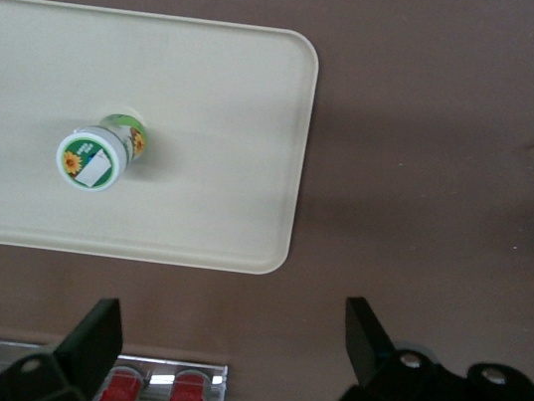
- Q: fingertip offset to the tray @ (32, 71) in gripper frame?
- Move 219 mm to the left, 121 mm up and 243 mm forward.
